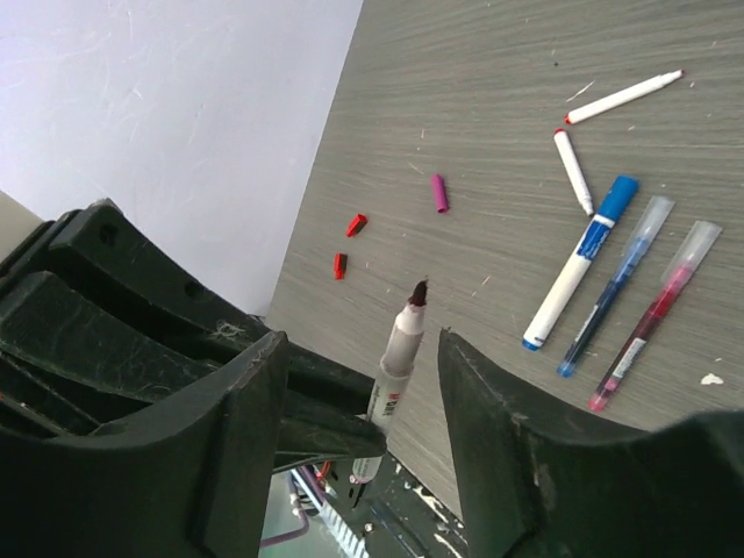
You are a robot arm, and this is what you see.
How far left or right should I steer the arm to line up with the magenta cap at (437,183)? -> That's 77 mm to the right.
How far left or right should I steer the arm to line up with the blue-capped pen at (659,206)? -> That's 199 mm to the right.
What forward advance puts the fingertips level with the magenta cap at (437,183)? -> About 303 mm, forward only.
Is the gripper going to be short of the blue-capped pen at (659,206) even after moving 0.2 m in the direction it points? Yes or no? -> no
